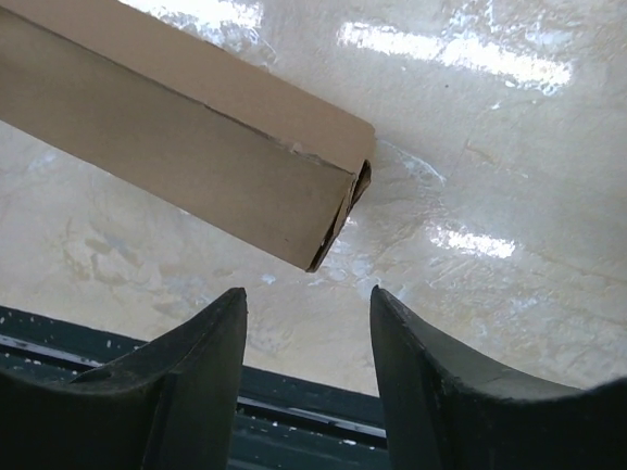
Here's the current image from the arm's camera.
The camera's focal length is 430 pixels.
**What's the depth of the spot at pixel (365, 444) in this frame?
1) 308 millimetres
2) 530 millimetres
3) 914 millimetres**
1

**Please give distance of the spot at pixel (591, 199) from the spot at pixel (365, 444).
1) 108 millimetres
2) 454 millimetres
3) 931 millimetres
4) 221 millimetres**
4

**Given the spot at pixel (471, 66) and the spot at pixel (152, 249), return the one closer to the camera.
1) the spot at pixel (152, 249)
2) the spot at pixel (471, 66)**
2

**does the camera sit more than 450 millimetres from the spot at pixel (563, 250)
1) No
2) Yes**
1

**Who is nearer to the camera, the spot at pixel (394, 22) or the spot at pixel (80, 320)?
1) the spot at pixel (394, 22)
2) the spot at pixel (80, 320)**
1

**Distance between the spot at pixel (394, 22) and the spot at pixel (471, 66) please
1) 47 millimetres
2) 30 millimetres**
1

